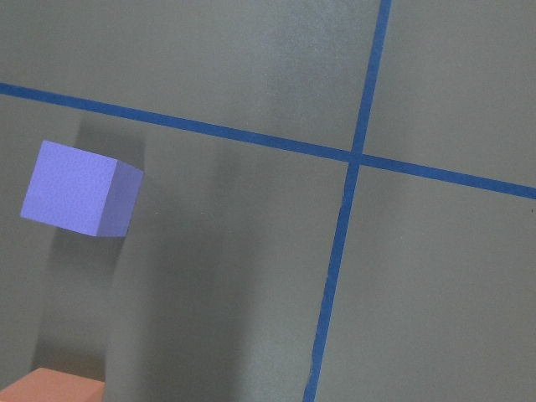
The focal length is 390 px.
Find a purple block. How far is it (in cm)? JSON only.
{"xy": [79, 200], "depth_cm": 28.9}
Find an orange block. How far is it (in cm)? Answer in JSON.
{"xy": [49, 388], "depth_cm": 30.9}
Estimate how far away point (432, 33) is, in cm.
35.5
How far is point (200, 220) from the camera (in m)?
0.346
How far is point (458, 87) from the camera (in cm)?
35.1
